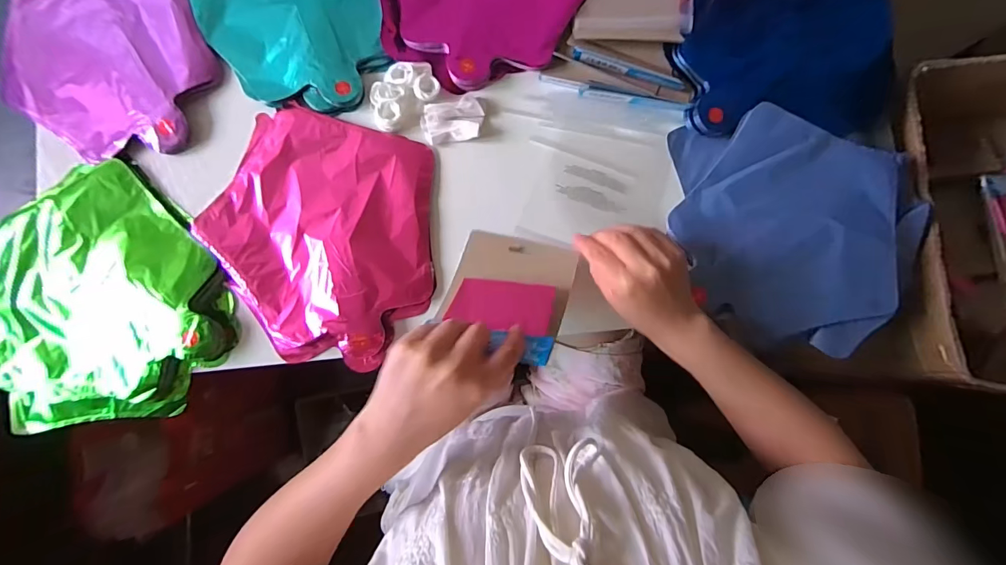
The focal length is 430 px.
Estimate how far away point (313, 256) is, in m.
0.421
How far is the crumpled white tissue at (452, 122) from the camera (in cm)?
44.3
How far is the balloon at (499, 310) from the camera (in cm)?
38.3
